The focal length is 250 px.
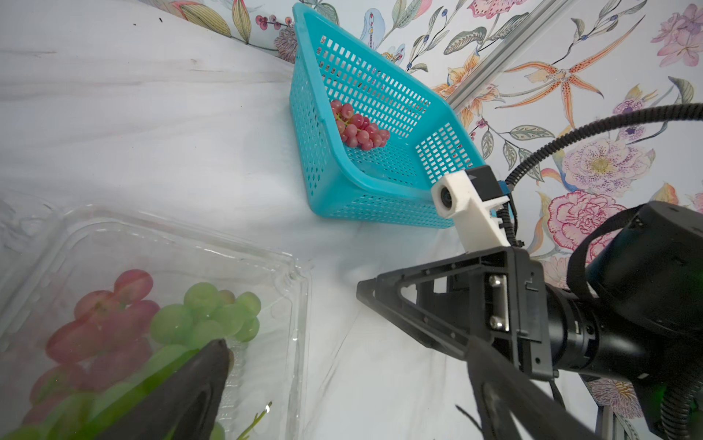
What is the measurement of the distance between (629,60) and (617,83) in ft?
0.125

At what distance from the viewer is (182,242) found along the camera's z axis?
194 mm

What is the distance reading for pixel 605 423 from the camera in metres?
0.464

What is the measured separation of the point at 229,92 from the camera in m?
0.305

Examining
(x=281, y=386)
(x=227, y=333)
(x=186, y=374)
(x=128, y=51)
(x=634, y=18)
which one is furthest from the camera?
(x=634, y=18)

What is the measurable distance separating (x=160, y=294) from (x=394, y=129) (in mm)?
439

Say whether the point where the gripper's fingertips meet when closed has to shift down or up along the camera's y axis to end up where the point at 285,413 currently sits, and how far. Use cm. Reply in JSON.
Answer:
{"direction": "down", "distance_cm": 8.5}

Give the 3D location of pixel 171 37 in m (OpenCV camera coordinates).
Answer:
(-0.212, -0.198, 0.293)

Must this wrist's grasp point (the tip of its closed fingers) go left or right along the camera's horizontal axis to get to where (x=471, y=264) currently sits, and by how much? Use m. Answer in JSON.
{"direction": "right", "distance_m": 0.079}

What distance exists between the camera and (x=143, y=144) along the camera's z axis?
0.701ft

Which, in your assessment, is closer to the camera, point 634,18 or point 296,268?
point 296,268

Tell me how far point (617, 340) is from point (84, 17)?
0.504 metres

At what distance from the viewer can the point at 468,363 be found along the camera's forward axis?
9.6 centimetres

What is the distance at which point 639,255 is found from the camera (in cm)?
14.7

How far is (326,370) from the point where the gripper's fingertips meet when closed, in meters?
0.139

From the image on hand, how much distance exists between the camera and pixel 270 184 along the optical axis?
27.3 cm

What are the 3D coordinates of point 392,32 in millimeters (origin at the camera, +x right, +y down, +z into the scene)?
(83, -321, 463)

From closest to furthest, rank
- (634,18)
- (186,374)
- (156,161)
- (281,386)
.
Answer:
(186,374) < (281,386) < (156,161) < (634,18)

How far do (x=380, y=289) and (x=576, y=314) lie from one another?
0.424 feet

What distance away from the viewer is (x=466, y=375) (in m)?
0.307

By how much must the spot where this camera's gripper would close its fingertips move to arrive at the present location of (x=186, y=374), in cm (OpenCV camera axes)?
(-4.9, -0.5, -2.1)

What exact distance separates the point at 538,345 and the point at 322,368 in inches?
6.21

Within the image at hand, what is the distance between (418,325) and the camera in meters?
0.168

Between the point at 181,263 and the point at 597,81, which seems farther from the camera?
the point at 597,81

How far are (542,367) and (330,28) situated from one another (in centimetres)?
37.8

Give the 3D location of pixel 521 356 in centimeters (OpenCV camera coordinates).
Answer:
(9.2, 7.1, 13.1)
